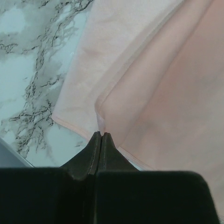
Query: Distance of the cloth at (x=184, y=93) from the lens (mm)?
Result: 206 mm
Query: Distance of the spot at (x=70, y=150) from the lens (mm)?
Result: 262 mm
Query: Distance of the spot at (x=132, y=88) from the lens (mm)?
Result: 221 mm
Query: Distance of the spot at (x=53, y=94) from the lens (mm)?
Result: 245 mm
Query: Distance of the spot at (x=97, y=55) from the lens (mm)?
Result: 222 mm
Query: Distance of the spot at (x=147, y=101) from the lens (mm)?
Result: 219 mm
